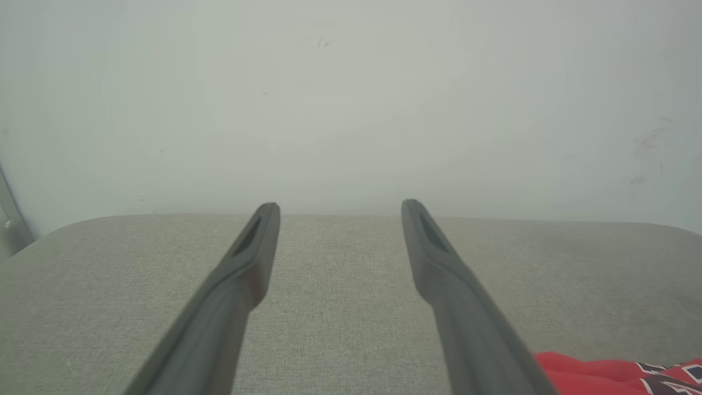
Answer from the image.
estimated depth of the surface at (x=50, y=274) (cm): 34.5
the surface at (x=170, y=316) depth (from camera) (cm): 29.3
closer to viewer the surface at (x=625, y=202) vs the surface at (x=399, y=374): surface at (x=399, y=374)
viewer distance to the surface at (x=299, y=86) (cm): 56.2
the surface at (x=635, y=92) z distance from camera (cm): 60.5
lens-to-surface at (x=511, y=352) distance (cm): 5.7
line length the surface at (x=399, y=374) to the surface at (x=299, y=86) (cm): 48.4
line length the surface at (x=635, y=92) to the surface at (x=625, y=202) (cm): 26.7
